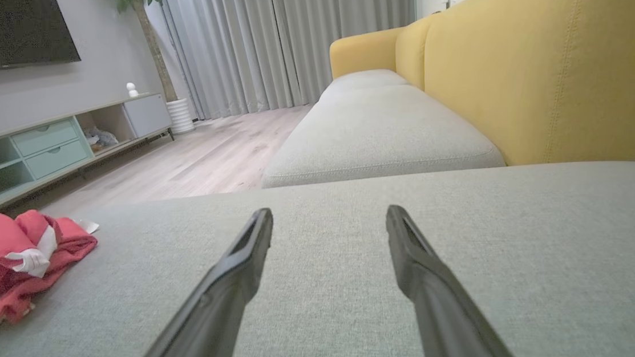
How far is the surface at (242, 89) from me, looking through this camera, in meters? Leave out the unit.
3.784
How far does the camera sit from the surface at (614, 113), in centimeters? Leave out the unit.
45.0
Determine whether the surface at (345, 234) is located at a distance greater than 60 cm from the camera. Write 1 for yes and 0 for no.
0
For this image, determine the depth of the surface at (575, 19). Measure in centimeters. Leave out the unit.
42.9
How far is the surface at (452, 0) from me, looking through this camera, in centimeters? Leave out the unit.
188.8
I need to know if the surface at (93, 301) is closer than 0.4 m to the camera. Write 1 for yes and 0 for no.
1
